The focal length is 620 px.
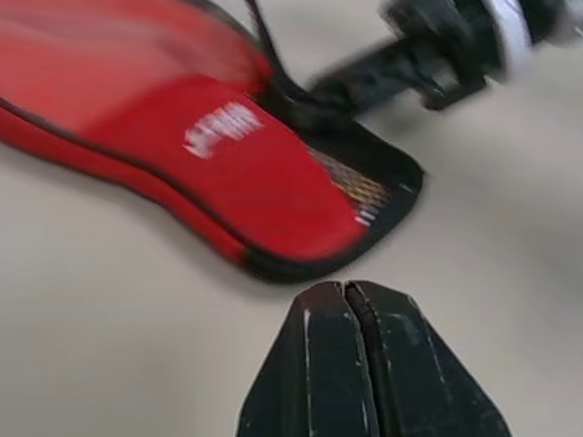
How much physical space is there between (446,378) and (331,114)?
0.849 feet

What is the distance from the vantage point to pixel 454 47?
0.948ft

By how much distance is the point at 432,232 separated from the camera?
29.5 cm

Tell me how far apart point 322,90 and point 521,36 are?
0.10 metres

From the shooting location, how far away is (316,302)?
0.264 feet

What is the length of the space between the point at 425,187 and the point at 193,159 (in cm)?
11.8

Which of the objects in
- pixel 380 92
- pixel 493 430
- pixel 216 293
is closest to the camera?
pixel 493 430

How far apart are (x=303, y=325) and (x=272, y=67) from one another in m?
0.29

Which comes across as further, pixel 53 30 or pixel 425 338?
pixel 53 30

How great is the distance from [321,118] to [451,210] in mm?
81

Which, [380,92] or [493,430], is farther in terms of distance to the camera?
[380,92]

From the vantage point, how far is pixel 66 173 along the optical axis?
0.884ft

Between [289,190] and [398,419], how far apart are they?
0.21m

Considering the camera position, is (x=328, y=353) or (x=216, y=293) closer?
(x=328, y=353)

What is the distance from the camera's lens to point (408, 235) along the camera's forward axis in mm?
289

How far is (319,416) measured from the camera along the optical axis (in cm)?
6.2

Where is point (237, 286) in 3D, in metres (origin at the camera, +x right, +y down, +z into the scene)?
(-0.021, 0.027, 0.241)

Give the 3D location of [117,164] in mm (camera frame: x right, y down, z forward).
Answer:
(-74, -23, 263)

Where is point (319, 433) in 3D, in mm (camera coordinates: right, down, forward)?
(3, 22, 61)

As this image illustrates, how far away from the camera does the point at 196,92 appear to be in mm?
304

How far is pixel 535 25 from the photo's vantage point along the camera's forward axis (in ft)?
0.96

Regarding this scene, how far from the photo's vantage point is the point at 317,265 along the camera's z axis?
0.823 ft

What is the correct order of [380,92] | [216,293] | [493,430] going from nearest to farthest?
[493,430] → [216,293] → [380,92]
